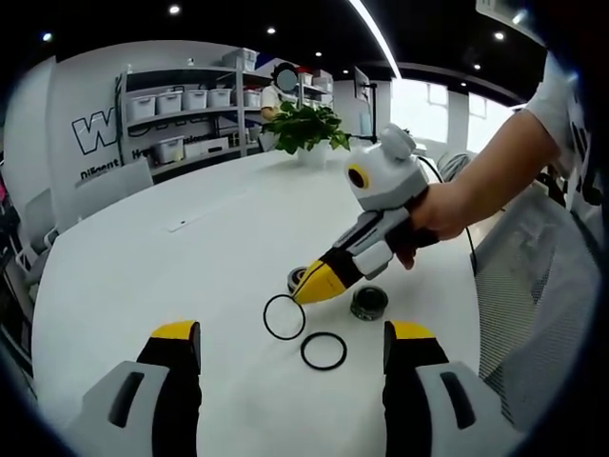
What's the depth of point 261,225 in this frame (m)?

0.400

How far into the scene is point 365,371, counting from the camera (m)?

0.148

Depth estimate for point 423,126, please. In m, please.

4.110

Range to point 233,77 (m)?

2.076

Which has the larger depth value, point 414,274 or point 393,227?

point 414,274

